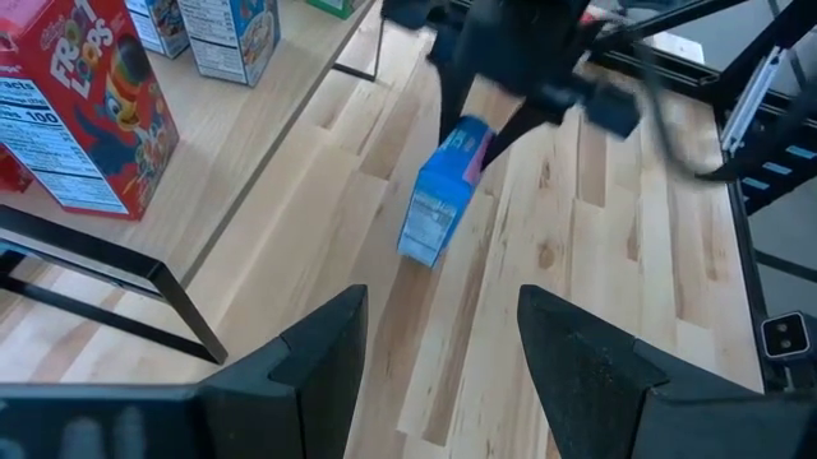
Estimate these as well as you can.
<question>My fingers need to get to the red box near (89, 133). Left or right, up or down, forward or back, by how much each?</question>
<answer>The red box near (89, 133) is 0.163 m to the left, 0.034 m up and 0.101 m forward.</answer>
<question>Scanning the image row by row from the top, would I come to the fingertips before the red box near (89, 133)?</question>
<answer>No.</answer>
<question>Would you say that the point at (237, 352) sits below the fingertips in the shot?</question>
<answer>Yes.</answer>
